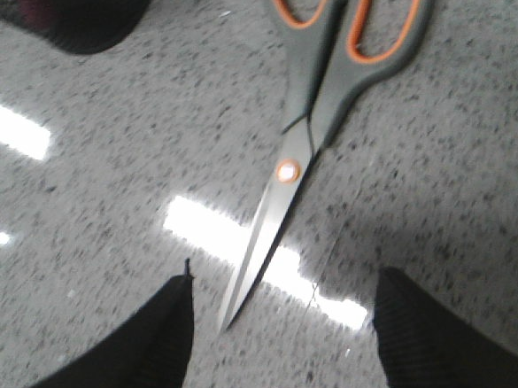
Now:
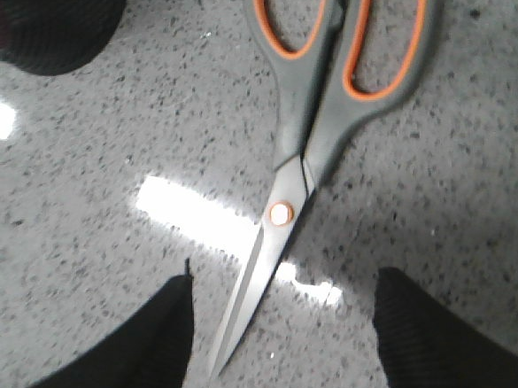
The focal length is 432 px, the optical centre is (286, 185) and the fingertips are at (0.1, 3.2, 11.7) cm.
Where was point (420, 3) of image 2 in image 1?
out of view
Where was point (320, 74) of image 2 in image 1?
[327, 43]
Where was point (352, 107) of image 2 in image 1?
[357, 70]
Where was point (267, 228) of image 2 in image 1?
[274, 187]
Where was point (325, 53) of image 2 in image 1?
[332, 24]
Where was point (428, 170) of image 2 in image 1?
[427, 129]
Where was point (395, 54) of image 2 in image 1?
[397, 24]
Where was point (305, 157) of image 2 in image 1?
[311, 119]
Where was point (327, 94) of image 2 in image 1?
[333, 60]
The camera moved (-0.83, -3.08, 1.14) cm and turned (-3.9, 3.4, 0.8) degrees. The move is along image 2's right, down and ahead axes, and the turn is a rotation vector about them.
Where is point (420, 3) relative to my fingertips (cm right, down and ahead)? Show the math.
Same point in image 1: out of view, so can't triangulate
Depth by eye ≈ 16.6 cm
Right of the camera = (x - centre x) * depth / focal length = (420 - 286) * 16.6 / 432 = 5.1 cm
Down from the camera = (y - centre y) * depth / focal length = (3 - 185) * 16.6 / 432 = -7.0 cm
From the fingertips = (right, down, depth) - fingertips = (5.1, -7.0, 16.6) - (0.1, 3.2, 11.7) = (5.0, -10.2, 4.9) cm
If I closed now, would that point be between the fingertips? no
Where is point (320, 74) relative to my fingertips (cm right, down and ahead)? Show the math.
Same point in image 1: (327, 43)
Lens distortion: small
With the camera's turn undone = (327, 43) rotated by (3.9, -3.4, -0.8) degrees = (300, 10)
Disparity in y = 10 - 74 = -64 px
Pixels from centre = 10 - 185 = -175 px
Depth = (focal length * move down - pixels from centre * move ahead) / disparity = (432 * (-3.08) - (-175) * 1.14) / (-64) = (-1330.56 - (-199.5)) / (-64) = -1131.06 / (-64) = 17.7 cm
Right of the camera = (x - centre x) * depth / focal length = (320 - 286) * 17.7 / 432 = 1.4 cm
Down from the camera = (y - centre y) * depth / focal length = (74 - 185) * 17.7 / 432 = -4.5 cm
From the fingertips = (right, down, depth) - fingertips = (1.4, -4.5, 17.7) - (0.1, 3.2, 11.7) = (1.3, -7.7, 6.0) cm
If I closed now, would that point be between the fingertips? no
